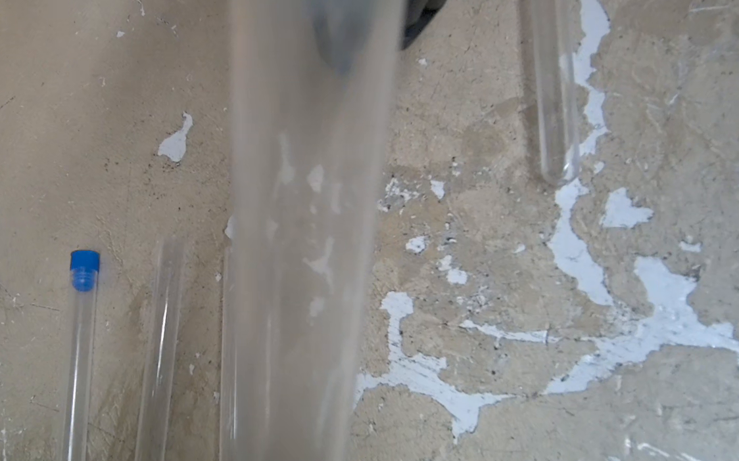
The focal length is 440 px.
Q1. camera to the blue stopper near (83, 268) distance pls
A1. 8.9 inches.

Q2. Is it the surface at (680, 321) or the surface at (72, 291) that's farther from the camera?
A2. The surface at (72, 291).

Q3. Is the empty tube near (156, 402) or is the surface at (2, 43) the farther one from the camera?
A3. The surface at (2, 43).

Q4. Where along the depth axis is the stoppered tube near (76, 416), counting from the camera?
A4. 8.3 inches.

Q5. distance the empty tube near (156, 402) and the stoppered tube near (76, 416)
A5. 2.1 inches.

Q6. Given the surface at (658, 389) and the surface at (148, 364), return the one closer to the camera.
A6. The surface at (658, 389).

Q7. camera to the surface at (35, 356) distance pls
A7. 9.0 inches.

